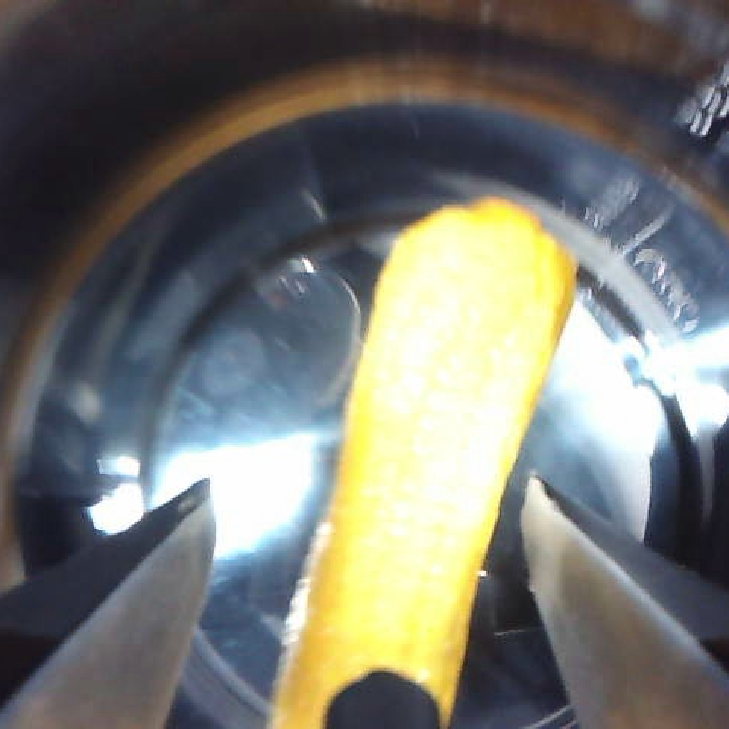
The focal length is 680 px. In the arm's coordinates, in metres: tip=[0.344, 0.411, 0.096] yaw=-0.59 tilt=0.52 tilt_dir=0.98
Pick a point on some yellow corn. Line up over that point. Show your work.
Yellow corn: at (459, 457)
Spot straight below the gripper: (371, 494)
Gap right in the image ≈ 0.016 m
Gap up in the image ≈ 0.007 m
Image right, in the arm's axes = (cos(yaw), sin(yaw)) = (cos(-0.59), sin(-0.59)) = (0.831, -0.556)
Image up, in the arm's axes = (-sin(yaw), cos(yaw)) = (0.556, 0.831)
Move = gap right · image right + gap up · image up = 0.016 · (0.831, -0.556) + 0.007 · (0.556, 0.831) = (0.017, -0.003) m
Goal = tip + move = (0.344, 0.411) + (0.017, -0.003) = (0.361, 0.408) m
Distance to move = √(0.017² + (-0.003)²) = 0.017 m
Lined up already (within 0.02 m)? 0.017 < 0.02, so yes
